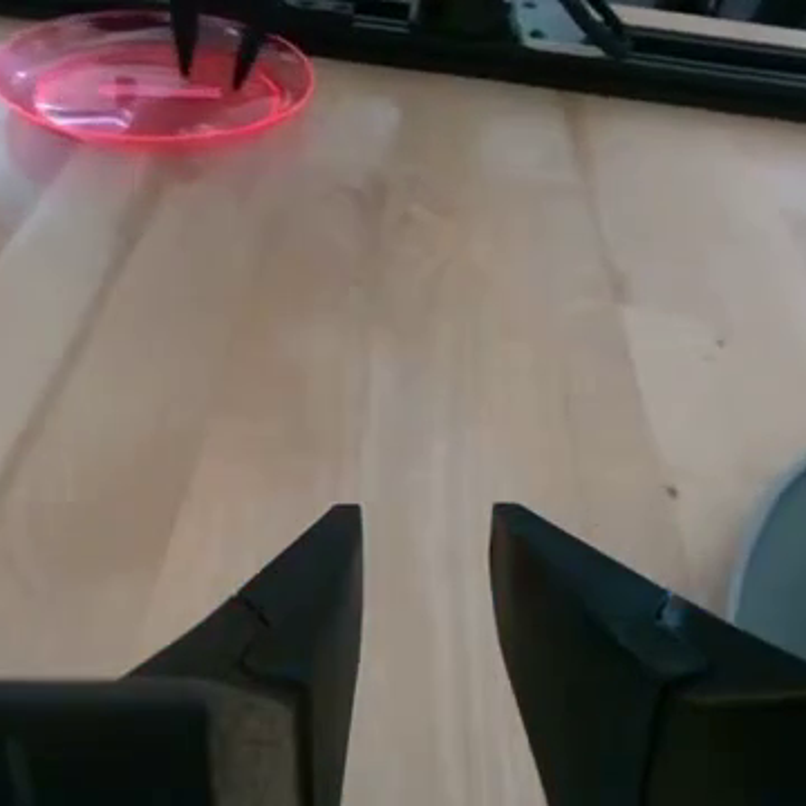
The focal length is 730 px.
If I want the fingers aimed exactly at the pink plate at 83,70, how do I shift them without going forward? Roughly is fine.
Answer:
Just 15 cm to the left and 9 cm up.
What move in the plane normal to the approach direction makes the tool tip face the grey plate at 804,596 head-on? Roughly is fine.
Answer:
Jog 9 cm to the right and 4 cm down.
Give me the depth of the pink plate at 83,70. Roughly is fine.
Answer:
Roughly 36 cm.
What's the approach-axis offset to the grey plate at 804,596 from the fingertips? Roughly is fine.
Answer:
Estimated 4 cm.
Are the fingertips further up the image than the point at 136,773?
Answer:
Yes.
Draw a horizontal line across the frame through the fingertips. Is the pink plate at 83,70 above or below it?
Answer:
In the frame, the pink plate at 83,70 is above the fingertips.
